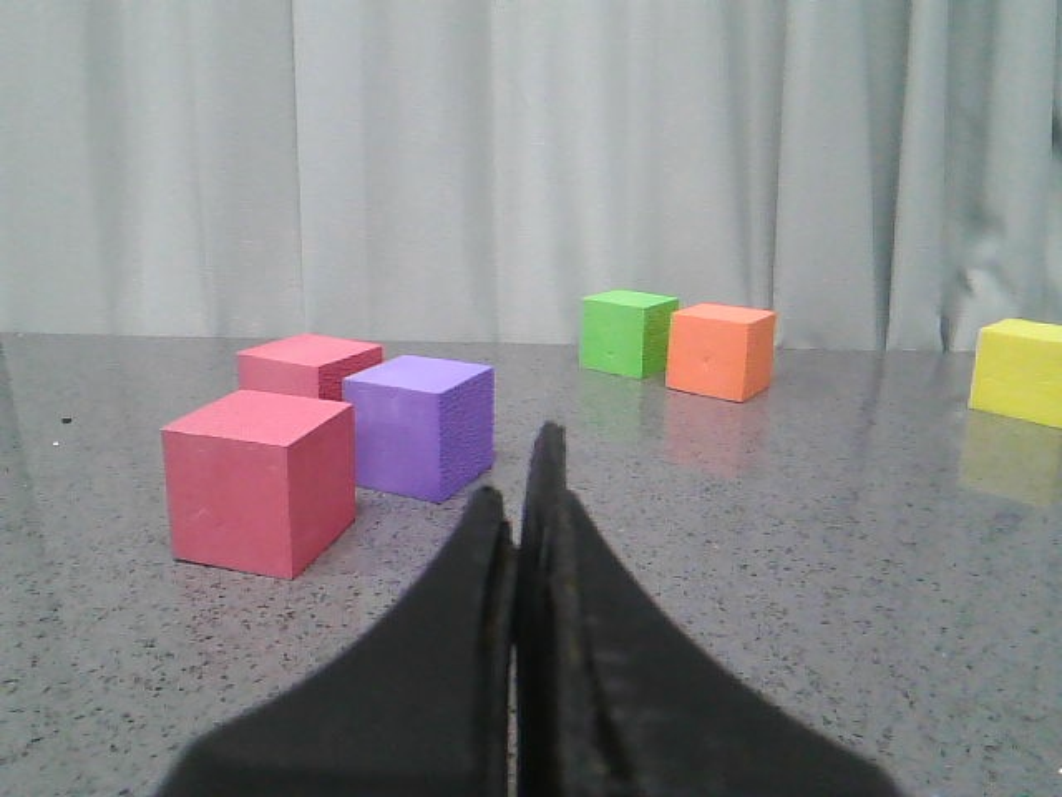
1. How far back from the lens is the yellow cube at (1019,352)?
22.5 inches
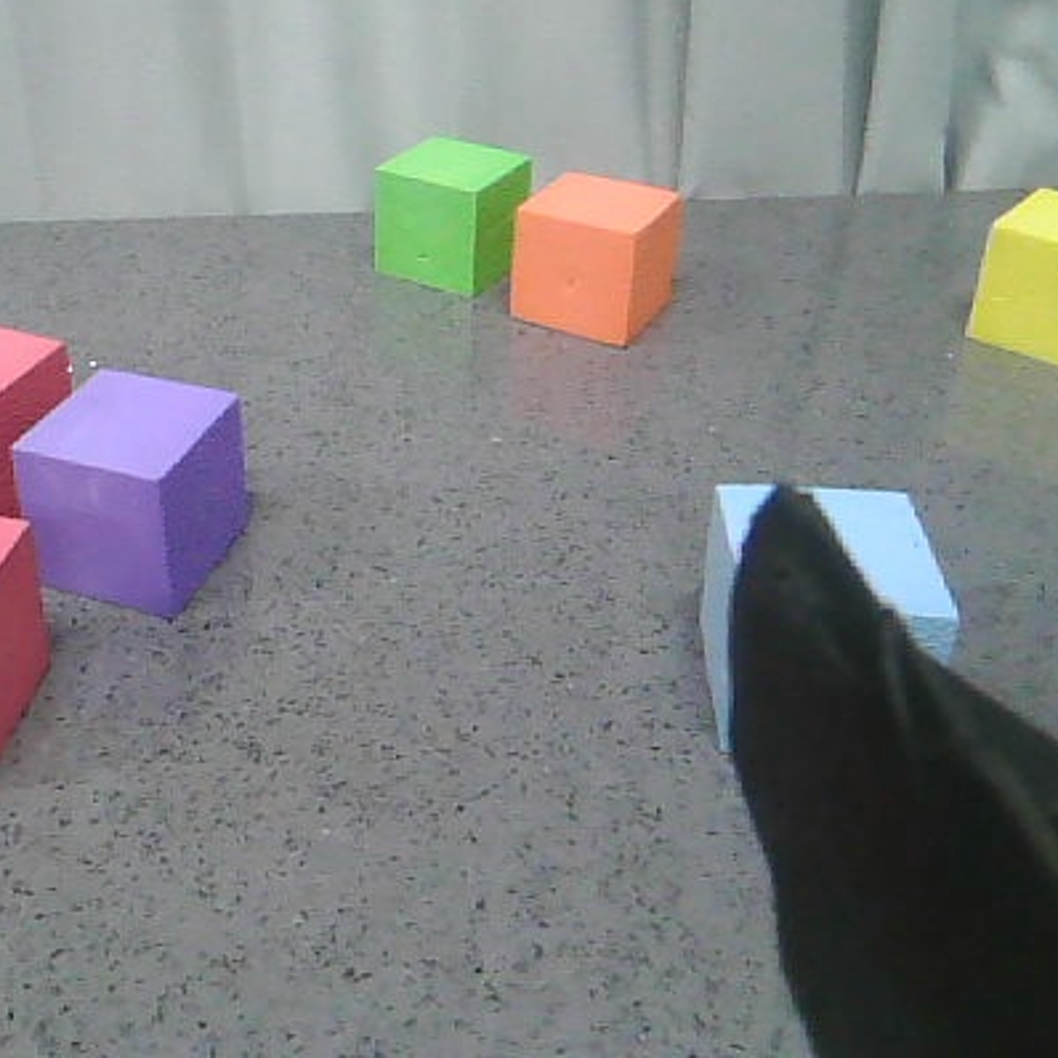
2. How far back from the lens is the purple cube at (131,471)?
17.3 inches
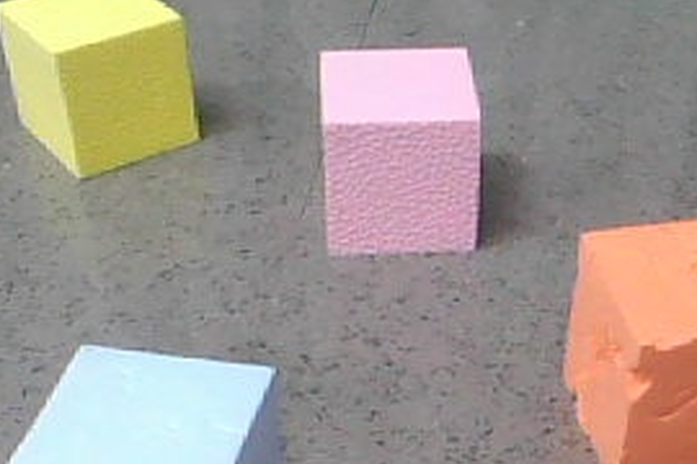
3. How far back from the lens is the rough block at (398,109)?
19.0 inches
